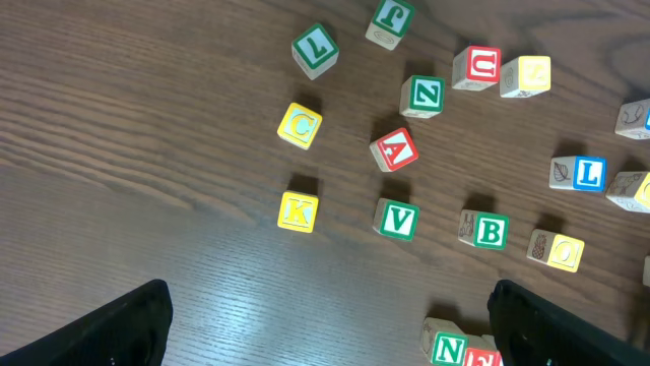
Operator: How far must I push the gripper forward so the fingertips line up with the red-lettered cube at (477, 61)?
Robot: approx. 23.3 centimeters
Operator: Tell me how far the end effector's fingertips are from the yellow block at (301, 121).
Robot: approx. 20.1 centimeters
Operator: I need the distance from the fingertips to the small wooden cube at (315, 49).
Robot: approx. 23.2 centimeters
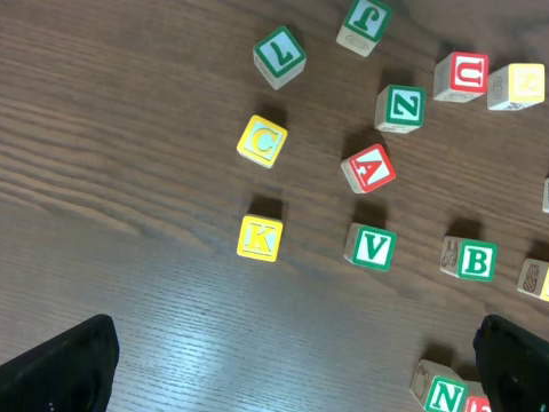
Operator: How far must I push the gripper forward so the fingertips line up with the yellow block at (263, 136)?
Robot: approx. 20.0 centimeters
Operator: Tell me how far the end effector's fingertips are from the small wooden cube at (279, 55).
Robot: approx. 23.2 centimeters
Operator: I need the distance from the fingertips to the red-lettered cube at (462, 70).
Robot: approx. 27.0 centimeters
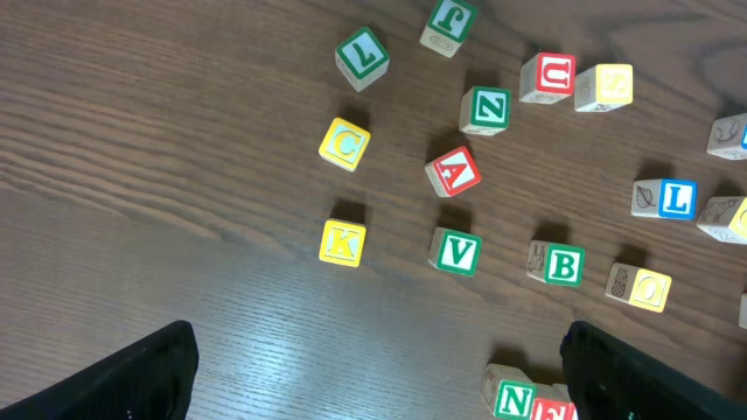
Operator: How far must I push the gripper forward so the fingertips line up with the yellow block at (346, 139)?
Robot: approx. 20.0 centimeters
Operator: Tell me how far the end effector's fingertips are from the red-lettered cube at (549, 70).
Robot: approx. 27.0 centimeters
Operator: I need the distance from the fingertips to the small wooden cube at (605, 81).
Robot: approx. 29.4 centimeters
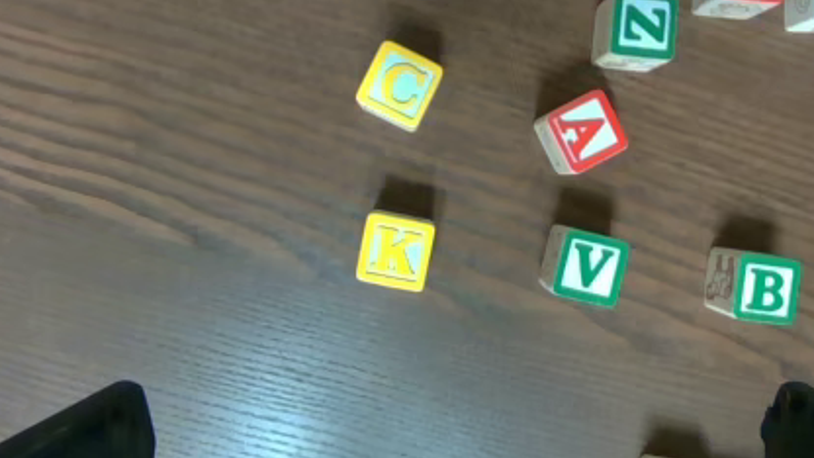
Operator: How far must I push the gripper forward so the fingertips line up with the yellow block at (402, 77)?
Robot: approx. 20.0 centimeters
